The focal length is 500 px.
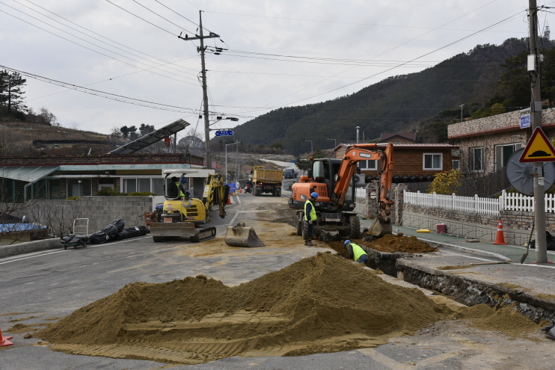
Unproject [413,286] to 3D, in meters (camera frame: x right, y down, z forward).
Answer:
(2.59, 1.94, 9.58)

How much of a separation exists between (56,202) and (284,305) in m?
21.7

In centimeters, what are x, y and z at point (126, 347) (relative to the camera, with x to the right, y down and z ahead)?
(-191, 205, 634)

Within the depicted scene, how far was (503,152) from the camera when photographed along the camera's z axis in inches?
1257

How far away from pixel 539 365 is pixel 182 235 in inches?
571

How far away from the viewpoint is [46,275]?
40.2 feet

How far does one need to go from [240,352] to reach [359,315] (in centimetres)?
189

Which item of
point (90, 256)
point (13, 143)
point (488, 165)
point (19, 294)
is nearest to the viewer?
point (19, 294)

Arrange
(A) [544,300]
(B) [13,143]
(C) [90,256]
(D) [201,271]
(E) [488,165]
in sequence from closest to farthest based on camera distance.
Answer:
1. (A) [544,300]
2. (D) [201,271]
3. (C) [90,256]
4. (E) [488,165]
5. (B) [13,143]

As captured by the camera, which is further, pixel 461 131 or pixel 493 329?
pixel 461 131

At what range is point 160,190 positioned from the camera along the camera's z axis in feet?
113

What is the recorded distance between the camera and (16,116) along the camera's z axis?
7888 cm

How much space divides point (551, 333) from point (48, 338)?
262 inches

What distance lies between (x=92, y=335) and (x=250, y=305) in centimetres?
225

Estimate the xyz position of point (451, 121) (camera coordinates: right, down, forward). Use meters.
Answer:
(26.69, -9.76, 77.06)

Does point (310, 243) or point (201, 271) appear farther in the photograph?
point (310, 243)

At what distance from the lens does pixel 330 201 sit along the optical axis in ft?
61.5

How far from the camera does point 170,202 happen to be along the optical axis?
19453 millimetres

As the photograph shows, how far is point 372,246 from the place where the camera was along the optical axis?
622 inches

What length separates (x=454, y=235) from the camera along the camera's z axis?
1941cm

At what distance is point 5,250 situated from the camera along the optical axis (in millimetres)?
15695

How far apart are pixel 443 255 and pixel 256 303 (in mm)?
8169

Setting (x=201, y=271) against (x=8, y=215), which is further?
(x=8, y=215)
